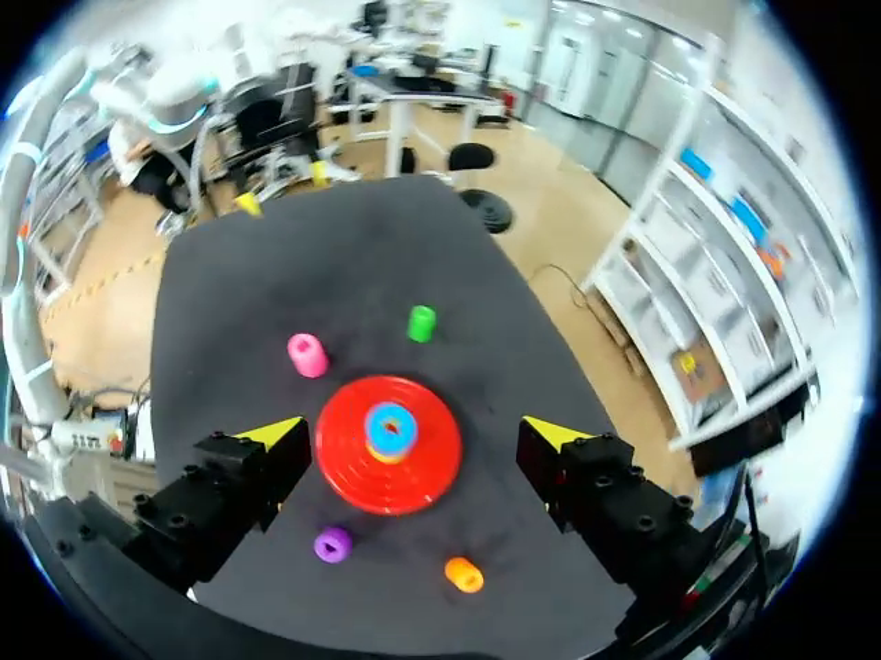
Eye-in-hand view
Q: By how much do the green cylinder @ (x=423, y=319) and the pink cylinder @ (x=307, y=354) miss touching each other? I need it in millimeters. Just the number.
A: 118
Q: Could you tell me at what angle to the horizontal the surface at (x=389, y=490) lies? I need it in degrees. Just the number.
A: 2
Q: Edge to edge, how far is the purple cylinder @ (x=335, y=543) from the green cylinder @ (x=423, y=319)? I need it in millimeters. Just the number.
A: 265
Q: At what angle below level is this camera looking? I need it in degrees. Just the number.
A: 58
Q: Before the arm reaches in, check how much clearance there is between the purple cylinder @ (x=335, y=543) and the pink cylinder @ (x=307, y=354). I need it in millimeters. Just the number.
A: 189
